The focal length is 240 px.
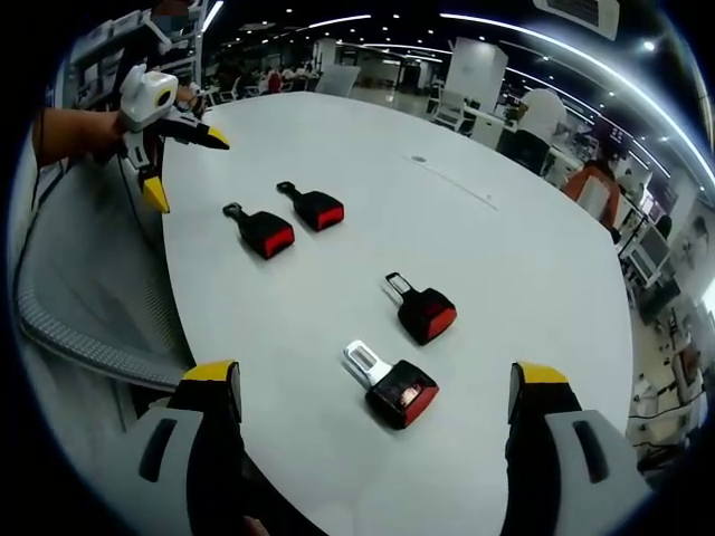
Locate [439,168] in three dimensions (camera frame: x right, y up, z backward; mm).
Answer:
(232, 301, -647)

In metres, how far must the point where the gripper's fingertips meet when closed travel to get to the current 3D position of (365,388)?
0.090

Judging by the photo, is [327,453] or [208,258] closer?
[327,453]

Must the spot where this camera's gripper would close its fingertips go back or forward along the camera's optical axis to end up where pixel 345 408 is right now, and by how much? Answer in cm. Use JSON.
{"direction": "forward", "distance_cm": 5.8}

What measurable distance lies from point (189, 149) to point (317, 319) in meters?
0.807

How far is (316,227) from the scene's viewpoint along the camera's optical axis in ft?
1.112

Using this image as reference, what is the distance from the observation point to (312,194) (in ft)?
1.190

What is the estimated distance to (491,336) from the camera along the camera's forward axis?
10.16 inches

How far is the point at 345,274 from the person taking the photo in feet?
0.976

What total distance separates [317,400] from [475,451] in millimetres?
162

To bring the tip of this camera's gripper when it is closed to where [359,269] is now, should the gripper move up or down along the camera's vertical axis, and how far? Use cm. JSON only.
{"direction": "up", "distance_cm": 5.9}

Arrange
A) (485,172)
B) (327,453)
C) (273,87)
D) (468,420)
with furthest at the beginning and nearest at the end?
1. (273,87)
2. (485,172)
3. (468,420)
4. (327,453)

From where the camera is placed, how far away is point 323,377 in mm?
201

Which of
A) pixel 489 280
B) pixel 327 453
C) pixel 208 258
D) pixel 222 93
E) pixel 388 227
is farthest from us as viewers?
pixel 222 93

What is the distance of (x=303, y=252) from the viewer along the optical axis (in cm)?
31.2

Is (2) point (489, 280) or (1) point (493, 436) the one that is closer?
(1) point (493, 436)

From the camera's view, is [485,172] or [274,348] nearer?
[274,348]

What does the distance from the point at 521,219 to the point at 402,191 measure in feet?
1.143

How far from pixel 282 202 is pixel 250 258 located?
144mm

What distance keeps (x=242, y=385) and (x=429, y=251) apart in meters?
0.308

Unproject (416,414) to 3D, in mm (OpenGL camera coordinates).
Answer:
(46, -128, -172)

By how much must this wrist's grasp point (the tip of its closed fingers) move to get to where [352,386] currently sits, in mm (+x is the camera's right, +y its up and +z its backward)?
(-14, -49, -73)

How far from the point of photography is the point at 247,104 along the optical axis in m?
1.025

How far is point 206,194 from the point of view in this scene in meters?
0.385

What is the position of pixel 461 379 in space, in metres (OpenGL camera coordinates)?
(0.105, -0.118, -0.215)

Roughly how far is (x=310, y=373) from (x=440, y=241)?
0.955 feet

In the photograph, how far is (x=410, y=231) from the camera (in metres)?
0.387
